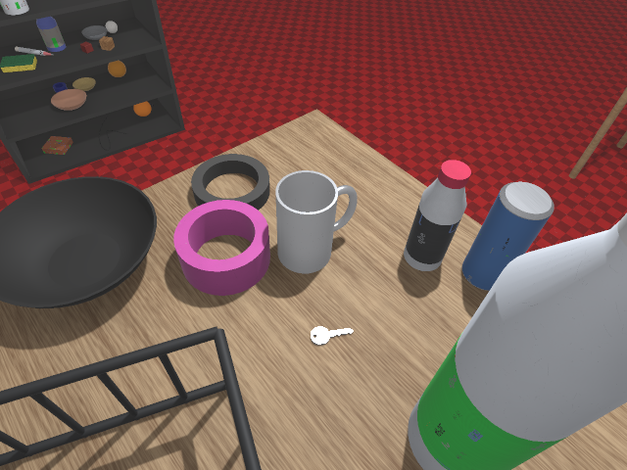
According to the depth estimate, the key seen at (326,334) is 47.0 centimeters from the camera.
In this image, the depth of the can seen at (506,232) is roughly 44.1 centimeters.
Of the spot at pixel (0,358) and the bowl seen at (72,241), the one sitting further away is the bowl seen at (72,241).
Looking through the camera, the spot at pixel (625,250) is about 18.2 centimeters away.
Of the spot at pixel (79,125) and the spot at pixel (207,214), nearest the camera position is the spot at pixel (207,214).
